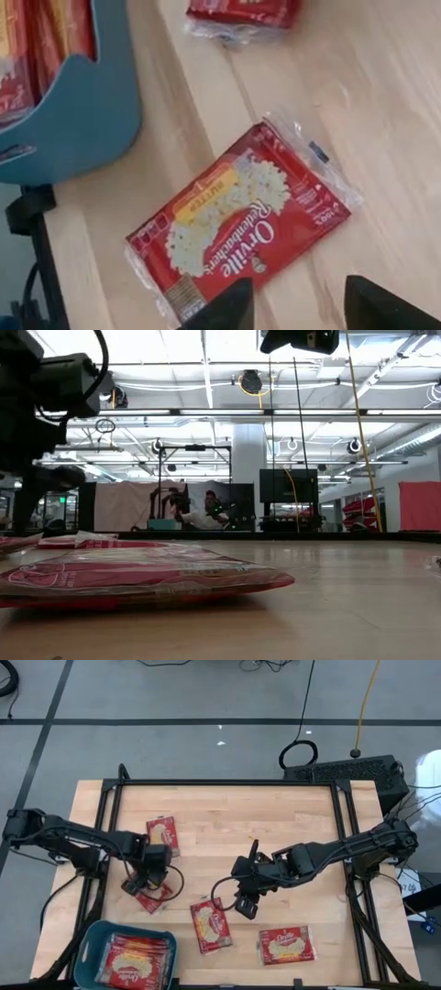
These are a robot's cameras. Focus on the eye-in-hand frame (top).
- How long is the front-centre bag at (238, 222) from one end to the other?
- Approximately 16.8 cm
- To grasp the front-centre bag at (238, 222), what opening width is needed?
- Approximately 10.2 cm
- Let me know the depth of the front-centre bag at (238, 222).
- Approximately 31.2 cm
